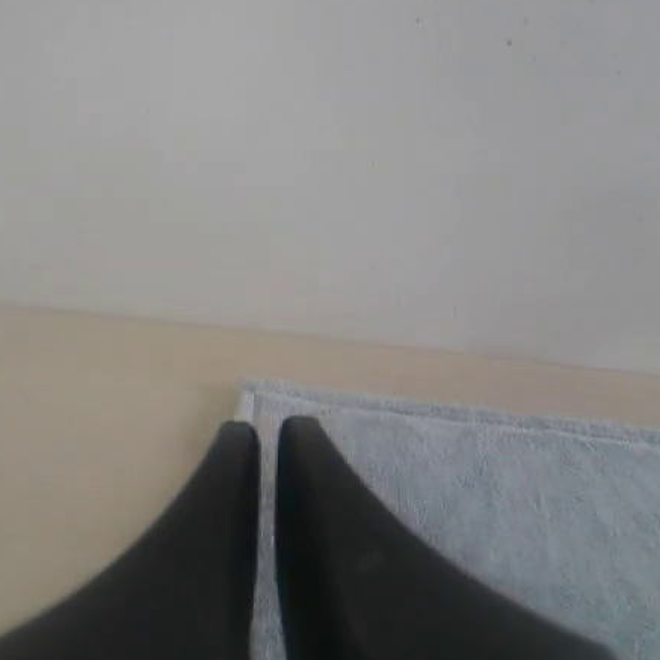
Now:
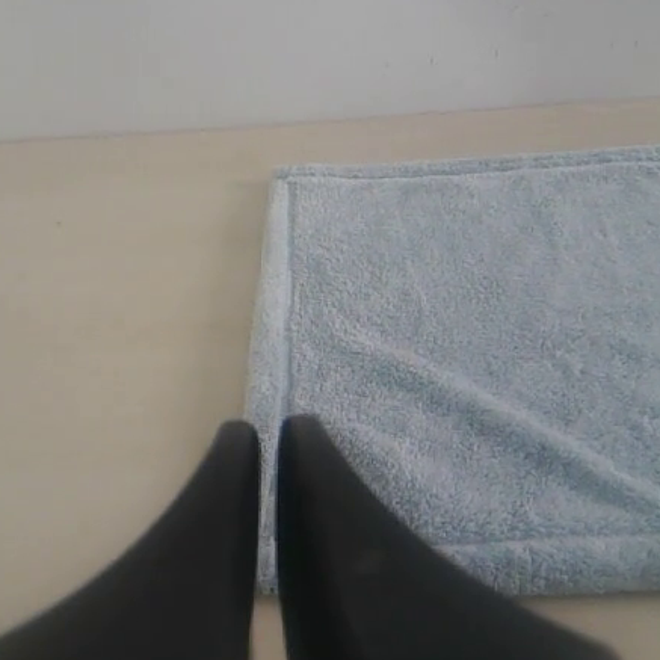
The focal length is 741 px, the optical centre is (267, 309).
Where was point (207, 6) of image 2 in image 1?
[207, 223]
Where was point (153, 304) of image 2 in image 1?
[106, 503]
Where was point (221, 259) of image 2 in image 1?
[179, 464]
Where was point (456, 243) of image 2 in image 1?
[403, 488]
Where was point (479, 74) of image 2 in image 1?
[439, 322]
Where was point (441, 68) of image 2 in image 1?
[407, 311]
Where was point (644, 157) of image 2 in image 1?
[578, 430]
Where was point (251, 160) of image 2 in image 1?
[222, 364]
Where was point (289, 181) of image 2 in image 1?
[256, 394]
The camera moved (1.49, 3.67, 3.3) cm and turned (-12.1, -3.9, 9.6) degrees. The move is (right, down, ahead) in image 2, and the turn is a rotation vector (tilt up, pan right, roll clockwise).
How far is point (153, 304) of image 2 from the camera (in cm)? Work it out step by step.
In image 1: (106, 503)
Lens distortion: small
With the camera's turn undone = (106, 503) rotated by (12.1, 3.9, -9.6) degrees = (183, 360)
Disparity in y = 360 - 304 = 56 px
Pixels from centre = 360 - 309 = 51 px
Depth = (focal length · move down - pixels from centre · move ahead) / disparity = (741 · 3.67 - 51 · 3.3) / 56 = (2719.47 - 168.3) / 56 = 2551.17 / 56 = 45.6 cm
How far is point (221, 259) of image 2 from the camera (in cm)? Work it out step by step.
In image 1: (179, 464)
Lens distortion: small
With the camera's turn undone = (179, 464) rotated by (12.1, 3.9, -9.6) degrees = (245, 314)
Disparity in y = 314 - 259 = 55 px
Pixels from centre = 314 - 309 = 5 px
Depth = (focal length · move down - pixels from centre · move ahead) / disparity = (741 · 3.67 - 5 · 3.3) / 55 = (2719.47 - 16.5) / 55 = 2702.97 / 55 = 49.1 cm
